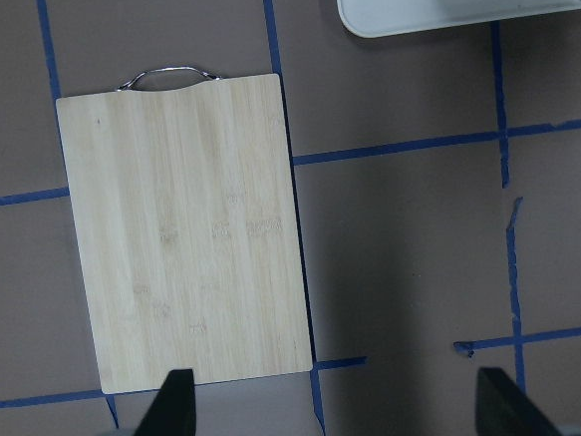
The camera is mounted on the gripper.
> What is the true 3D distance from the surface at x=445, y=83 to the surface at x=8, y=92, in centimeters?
47.6
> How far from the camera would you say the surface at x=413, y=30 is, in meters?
0.492
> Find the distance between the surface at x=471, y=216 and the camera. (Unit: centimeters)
51.3
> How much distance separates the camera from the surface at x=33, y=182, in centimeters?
51.4
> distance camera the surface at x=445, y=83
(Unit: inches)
19.7
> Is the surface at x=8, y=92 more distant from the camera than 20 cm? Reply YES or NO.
YES
